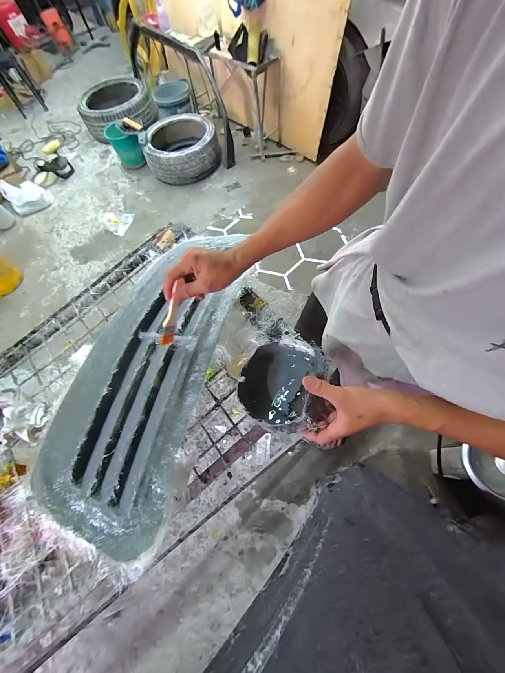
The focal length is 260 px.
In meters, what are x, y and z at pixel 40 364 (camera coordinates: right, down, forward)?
(-0.552, 0.072, 0.676)

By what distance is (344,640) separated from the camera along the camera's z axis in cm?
66.2

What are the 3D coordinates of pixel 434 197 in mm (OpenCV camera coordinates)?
(159, -121, 227)

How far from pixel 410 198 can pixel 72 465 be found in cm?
57.6

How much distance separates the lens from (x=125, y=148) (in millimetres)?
1970

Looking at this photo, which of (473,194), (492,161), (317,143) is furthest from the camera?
(317,143)

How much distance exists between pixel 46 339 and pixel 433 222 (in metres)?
0.88

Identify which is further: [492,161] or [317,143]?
[317,143]

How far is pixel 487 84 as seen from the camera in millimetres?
165

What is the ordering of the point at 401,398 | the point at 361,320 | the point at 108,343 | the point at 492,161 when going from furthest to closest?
the point at 108,343, the point at 361,320, the point at 401,398, the point at 492,161

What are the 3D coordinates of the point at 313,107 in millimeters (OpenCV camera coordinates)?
(417, -1562, 1775)

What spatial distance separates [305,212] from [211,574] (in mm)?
1325

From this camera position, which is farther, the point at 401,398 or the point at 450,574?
the point at 450,574

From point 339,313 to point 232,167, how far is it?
204.9 centimetres

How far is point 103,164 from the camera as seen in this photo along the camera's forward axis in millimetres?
2197

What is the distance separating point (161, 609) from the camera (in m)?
0.99

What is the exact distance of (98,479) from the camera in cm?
40.4

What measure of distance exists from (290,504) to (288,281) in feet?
3.75

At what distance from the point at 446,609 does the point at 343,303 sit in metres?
0.73

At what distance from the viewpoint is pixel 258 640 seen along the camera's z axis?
0.80 metres

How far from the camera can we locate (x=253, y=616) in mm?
868

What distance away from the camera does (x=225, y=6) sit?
65.55 inches

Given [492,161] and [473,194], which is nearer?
[492,161]
